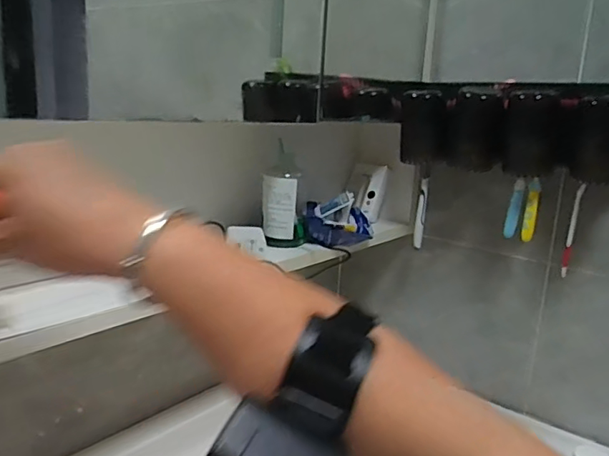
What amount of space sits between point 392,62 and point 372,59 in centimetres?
3.8

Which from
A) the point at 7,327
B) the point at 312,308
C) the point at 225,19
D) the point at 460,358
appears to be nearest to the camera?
the point at 312,308

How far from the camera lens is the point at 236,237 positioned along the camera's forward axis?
66.5cm

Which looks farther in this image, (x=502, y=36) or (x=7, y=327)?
(x=502, y=36)

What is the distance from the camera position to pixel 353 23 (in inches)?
35.93

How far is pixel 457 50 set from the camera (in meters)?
0.827

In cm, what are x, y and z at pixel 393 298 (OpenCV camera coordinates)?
(15.8, 12.6, 96.0)

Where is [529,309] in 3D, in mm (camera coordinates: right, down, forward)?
(342, 123, 807)

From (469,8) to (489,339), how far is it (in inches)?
20.20

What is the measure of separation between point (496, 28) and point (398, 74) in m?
0.169

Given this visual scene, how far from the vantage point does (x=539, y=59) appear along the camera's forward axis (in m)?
0.746

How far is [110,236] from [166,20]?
108.5 cm

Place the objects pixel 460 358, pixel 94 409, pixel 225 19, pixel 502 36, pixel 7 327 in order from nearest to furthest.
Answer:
pixel 7 327 → pixel 94 409 → pixel 502 36 → pixel 460 358 → pixel 225 19

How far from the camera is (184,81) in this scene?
1.226 metres

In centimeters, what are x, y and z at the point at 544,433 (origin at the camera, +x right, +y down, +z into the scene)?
(37.0, 31.7, 81.7)

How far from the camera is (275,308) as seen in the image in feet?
0.867

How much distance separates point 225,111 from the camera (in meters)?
1.175

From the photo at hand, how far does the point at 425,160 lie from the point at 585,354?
36.8 centimetres

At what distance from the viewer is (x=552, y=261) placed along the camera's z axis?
2.518ft

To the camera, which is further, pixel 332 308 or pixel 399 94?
pixel 399 94

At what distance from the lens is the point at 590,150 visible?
63.5cm

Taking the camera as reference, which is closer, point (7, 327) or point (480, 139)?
point (7, 327)

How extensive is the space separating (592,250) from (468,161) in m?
0.205
